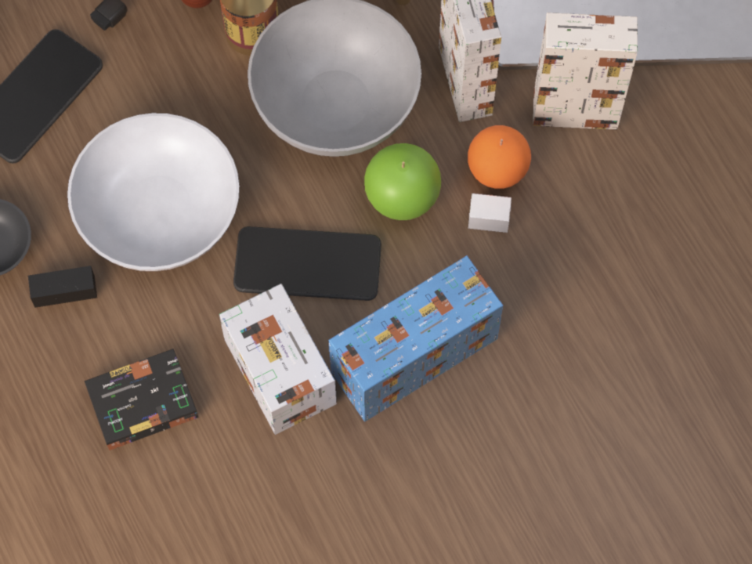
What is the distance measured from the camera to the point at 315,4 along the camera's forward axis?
2.097m

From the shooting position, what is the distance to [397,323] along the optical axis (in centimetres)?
192.5

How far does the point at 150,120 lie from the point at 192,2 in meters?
0.154

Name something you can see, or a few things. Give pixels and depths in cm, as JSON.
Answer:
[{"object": "box", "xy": [141, 399], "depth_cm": 197.5}]

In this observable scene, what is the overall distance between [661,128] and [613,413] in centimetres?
32.9

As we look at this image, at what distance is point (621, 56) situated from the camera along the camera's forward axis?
6.426ft

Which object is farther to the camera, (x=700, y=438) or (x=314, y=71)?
(x=314, y=71)

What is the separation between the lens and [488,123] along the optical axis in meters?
2.116

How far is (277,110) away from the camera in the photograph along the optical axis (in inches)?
82.70

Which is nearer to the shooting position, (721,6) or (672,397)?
(672,397)

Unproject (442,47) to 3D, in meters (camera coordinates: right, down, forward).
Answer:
(0.073, -0.254, 2.118)

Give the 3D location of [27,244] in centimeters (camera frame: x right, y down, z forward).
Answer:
(-36.3, -3.9, 203.7)

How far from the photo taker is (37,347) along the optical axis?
202.3 centimetres

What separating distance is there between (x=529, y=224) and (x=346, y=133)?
0.221 meters

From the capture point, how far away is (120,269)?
205.4 cm

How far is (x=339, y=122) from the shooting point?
2.112m

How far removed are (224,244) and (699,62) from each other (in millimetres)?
555
